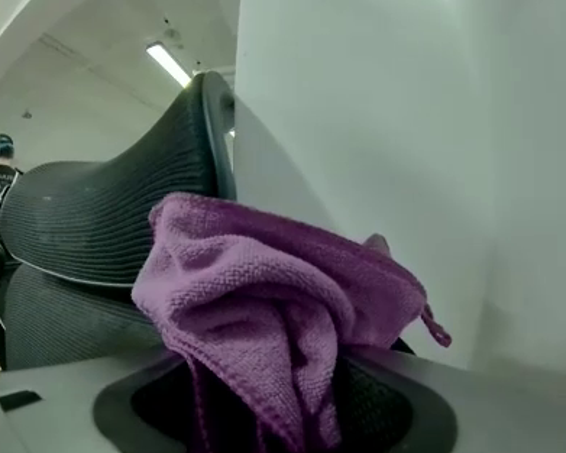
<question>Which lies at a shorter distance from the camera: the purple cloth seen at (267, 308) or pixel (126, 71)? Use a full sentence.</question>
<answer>Looking at the purple cloth seen at (267, 308) and pixel (126, 71), the camera sits closer to the purple cloth seen at (267, 308).</answer>
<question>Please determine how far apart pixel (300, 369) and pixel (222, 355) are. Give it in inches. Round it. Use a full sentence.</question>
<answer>A straight line from pixel (300, 369) to pixel (222, 355) would be 1 in long.</answer>
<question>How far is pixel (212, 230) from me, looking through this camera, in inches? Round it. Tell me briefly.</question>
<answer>Pixel (212, 230) lies at roughly 3 in from the camera.</answer>
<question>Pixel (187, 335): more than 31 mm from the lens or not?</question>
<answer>Yes</answer>
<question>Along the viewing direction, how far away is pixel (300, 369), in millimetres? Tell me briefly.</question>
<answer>Pixel (300, 369) is at a depth of 66 mm.</answer>
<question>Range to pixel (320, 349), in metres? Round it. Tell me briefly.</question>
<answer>Measured from the camera, pixel (320, 349) is 0.07 m away.</answer>
